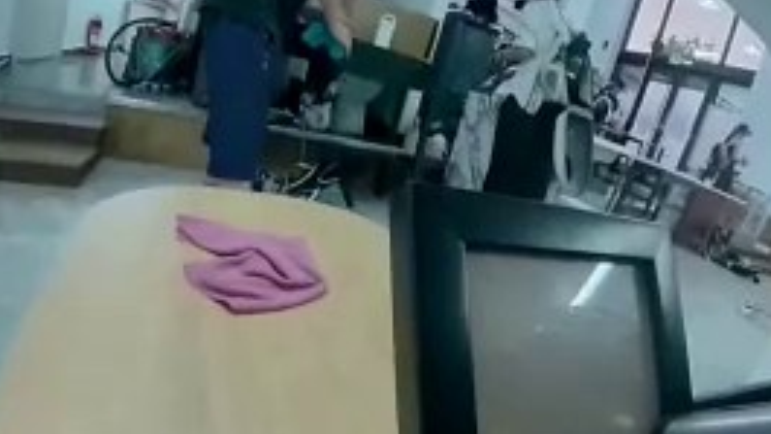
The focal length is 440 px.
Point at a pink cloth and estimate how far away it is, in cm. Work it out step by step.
Location: (251, 272)
Endpoints: (196, 260), (326, 291)
Size in pixels = sqrt((326 - 196)**2 + (291 - 260)**2) = 134 px
True size ~ 15.6 cm
Depth = focal length * true size / size in pixels = 440 * 15.6 / 134 = 51.2 cm
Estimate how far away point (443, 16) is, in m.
2.54
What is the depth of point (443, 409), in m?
0.11
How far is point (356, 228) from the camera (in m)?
0.74
